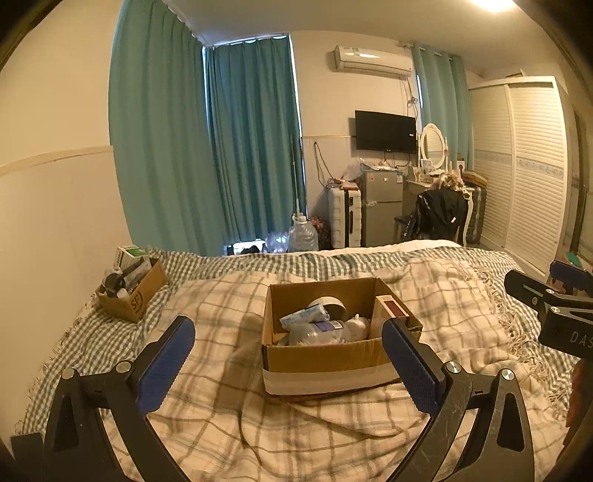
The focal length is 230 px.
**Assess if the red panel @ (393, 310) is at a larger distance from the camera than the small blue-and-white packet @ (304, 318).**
no

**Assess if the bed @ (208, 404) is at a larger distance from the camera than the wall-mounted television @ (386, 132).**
no

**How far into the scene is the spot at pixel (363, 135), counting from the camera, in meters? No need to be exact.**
around 2.08 m

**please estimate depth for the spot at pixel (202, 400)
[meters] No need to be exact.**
around 0.27 m

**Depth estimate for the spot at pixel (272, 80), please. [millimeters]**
around 1918 mm

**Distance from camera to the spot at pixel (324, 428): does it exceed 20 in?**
no

